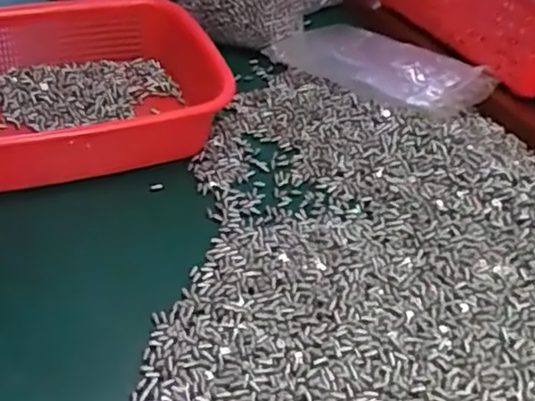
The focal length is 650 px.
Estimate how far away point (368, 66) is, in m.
0.658
